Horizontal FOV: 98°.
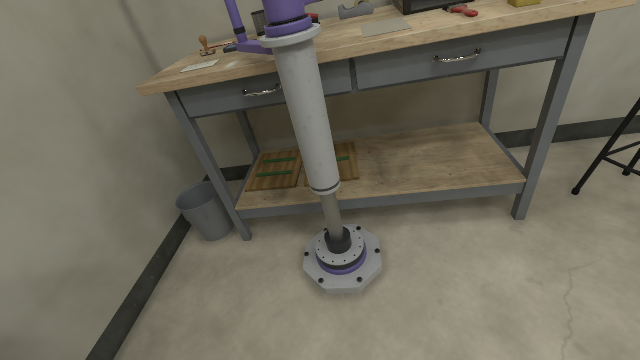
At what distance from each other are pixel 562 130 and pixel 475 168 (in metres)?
0.835

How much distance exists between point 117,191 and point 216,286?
624 mm

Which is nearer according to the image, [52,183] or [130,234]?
[52,183]

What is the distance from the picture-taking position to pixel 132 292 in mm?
1274

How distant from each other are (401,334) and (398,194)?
0.561m

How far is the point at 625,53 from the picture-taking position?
1.376 metres

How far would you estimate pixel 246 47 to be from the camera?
85.6 cm

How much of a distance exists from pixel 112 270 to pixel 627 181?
7.927 feet

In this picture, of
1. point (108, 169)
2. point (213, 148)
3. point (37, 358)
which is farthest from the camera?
point (213, 148)

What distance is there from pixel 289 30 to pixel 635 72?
1848 mm

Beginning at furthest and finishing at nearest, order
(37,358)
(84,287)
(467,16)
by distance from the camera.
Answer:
(84,287), (37,358), (467,16)

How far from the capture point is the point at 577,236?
118.2 centimetres

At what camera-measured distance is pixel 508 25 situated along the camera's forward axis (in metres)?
0.782

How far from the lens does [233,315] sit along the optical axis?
3.943 feet

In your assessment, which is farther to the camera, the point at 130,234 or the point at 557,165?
the point at 557,165

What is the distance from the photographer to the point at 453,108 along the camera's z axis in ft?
5.271

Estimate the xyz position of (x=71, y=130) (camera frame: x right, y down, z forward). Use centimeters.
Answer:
(-96.8, -19.3, 108.8)

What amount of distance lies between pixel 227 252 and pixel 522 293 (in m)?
1.334

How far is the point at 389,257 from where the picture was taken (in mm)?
1279

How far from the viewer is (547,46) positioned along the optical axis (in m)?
0.856

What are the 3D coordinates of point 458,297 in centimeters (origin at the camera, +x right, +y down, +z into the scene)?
(53.5, 45.4, 107.8)

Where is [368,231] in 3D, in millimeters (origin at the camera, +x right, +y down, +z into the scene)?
(247, 263, 1425)

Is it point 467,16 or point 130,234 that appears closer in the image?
point 467,16
